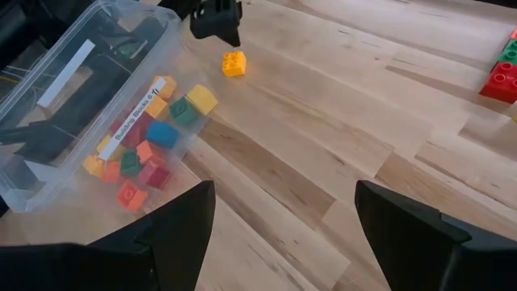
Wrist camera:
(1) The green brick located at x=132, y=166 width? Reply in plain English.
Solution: The green brick located at x=132, y=166: about 0.022 m.
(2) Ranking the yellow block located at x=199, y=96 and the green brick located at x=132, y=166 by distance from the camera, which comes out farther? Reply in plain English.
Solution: My answer is the yellow block.
